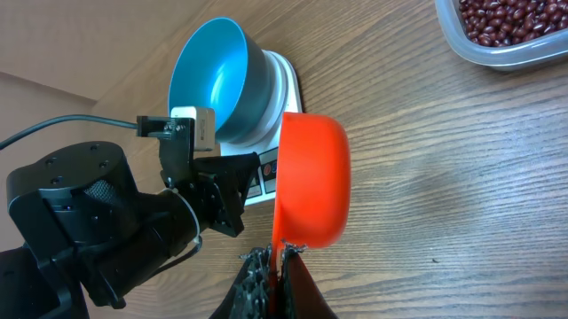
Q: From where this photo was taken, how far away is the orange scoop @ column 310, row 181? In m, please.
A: 0.10 metres
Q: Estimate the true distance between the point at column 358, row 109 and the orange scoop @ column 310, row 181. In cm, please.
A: 26 centimetres
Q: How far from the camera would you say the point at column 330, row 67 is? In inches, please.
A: 15 inches
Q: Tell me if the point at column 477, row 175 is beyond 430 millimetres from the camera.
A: no
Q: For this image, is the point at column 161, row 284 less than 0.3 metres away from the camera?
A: no
